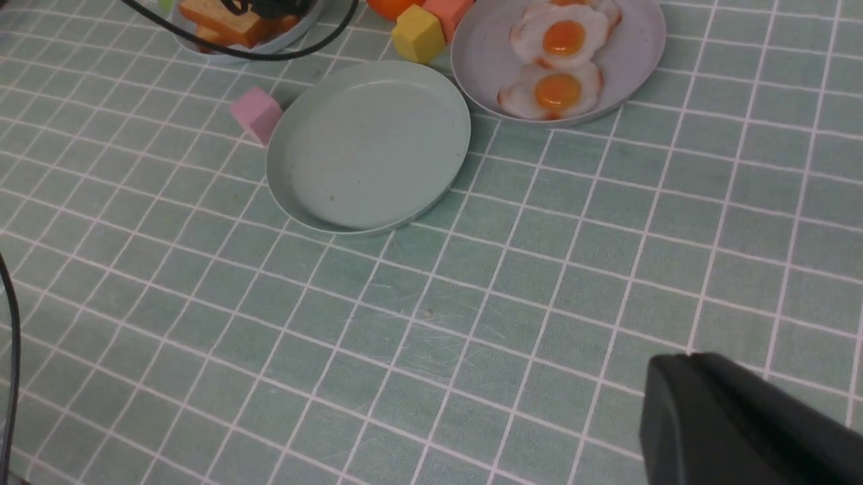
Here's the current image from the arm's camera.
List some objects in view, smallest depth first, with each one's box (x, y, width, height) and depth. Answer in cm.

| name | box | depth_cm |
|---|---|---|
| fried egg | [497, 61, 107, 60] | 53.9 |
| fried egg | [510, 3, 100, 66] | 56.1 |
| light blue plate | [266, 61, 205, 173] | 56.2 |
| pink block | [231, 86, 51, 60] | 56.7 |
| yellow block | [392, 5, 54, 59] | 56.7 |
| gray plate | [451, 0, 215, 127] | 57.9 |

